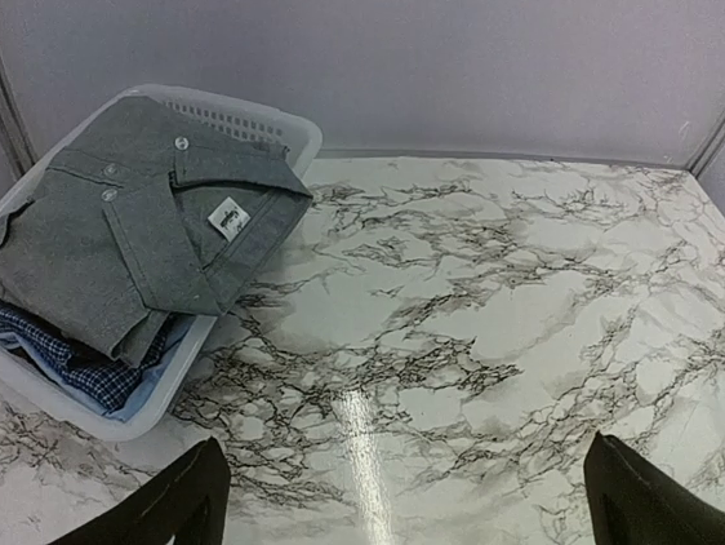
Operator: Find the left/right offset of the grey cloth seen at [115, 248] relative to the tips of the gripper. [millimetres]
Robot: Maybe 192 mm to the left.
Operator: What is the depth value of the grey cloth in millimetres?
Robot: That's 246 mm.
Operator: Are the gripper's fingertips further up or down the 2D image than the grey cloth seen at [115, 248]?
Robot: In the 2D image, the gripper's fingertips appear further down.
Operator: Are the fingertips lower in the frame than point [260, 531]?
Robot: No.
